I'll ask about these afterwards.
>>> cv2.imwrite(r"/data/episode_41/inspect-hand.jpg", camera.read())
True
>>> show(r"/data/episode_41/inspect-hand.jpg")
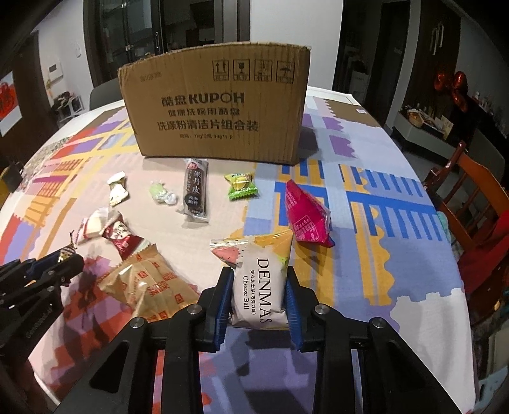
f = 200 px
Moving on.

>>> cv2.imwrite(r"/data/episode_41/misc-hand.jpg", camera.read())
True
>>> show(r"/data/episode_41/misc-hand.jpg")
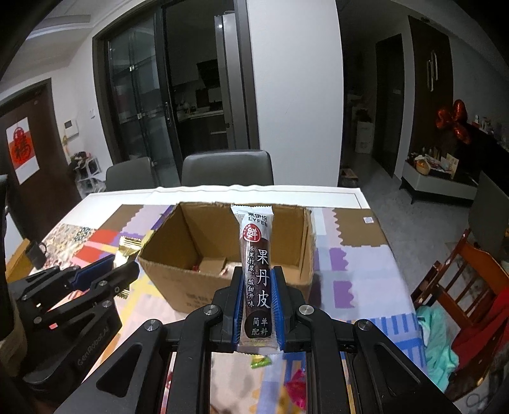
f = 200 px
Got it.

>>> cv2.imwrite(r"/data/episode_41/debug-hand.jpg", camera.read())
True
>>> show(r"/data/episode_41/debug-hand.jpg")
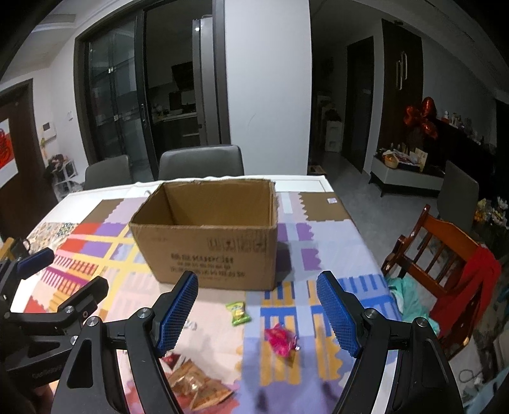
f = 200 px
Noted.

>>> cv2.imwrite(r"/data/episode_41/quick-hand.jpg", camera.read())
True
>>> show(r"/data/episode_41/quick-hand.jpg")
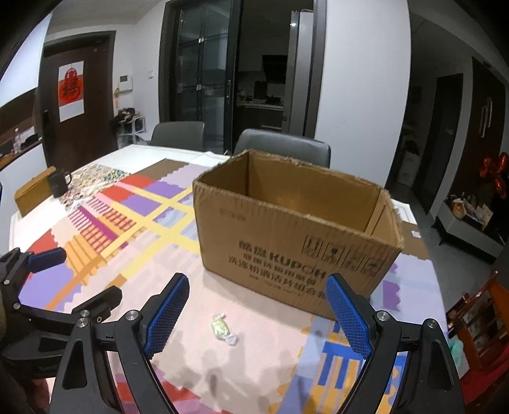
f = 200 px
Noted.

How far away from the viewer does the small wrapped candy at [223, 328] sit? 214 mm
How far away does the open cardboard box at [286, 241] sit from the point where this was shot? 190 mm
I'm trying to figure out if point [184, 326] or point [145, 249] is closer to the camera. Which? Point [184, 326]
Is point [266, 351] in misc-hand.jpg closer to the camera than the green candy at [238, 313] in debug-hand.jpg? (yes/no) Yes
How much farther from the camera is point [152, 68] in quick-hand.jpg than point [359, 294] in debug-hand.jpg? 1053 mm
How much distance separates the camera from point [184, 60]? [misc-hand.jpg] 2508 mm
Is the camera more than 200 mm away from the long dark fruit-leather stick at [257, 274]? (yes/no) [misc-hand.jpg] No
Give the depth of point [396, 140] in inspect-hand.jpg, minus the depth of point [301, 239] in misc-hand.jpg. 1489 mm
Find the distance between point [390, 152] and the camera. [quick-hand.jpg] 1059 mm
